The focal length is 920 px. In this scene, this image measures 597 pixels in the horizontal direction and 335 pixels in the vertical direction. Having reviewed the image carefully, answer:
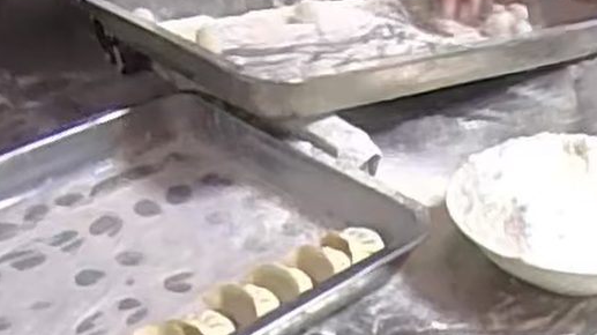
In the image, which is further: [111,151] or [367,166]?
[111,151]

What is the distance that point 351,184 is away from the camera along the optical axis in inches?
27.99

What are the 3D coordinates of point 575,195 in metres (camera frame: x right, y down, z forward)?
(0.193, 0.020, 0.638)

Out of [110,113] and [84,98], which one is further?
[84,98]

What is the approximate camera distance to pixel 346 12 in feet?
3.643

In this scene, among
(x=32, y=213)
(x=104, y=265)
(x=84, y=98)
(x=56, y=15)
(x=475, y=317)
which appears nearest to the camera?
(x=475, y=317)

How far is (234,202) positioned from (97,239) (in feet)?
0.376

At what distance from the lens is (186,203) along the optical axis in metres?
0.774

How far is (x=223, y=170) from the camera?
81.4 cm

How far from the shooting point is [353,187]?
708 mm

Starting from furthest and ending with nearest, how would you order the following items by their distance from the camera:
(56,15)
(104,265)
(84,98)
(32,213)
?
(56,15) > (84,98) > (32,213) > (104,265)

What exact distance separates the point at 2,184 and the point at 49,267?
0.120 m

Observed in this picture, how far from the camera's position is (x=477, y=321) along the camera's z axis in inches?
23.67

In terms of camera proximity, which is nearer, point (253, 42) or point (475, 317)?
point (475, 317)

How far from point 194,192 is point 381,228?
0.627ft

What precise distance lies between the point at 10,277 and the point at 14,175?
0.137 meters

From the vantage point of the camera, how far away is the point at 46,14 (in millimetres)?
1397

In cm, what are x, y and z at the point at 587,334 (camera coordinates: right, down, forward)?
(18.2, 10.5, 58.0)

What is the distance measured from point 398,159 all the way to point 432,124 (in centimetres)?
6.7

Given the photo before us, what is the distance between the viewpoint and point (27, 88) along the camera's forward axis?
101.9cm

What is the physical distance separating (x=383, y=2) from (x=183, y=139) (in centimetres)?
39.9

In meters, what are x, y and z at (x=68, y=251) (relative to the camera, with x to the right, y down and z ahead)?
(-0.182, 0.066, 0.729)

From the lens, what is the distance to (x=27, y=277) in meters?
0.697
